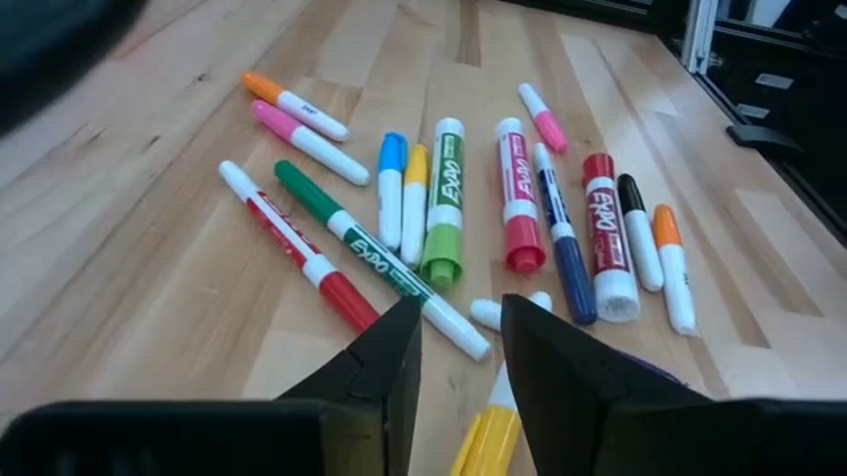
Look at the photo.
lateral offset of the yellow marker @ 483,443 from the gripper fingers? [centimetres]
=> right 0.8
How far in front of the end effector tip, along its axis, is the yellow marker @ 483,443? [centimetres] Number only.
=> 0.6
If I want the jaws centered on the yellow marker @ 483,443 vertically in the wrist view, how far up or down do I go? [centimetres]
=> down 4.8
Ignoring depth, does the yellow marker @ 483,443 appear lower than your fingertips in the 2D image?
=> yes
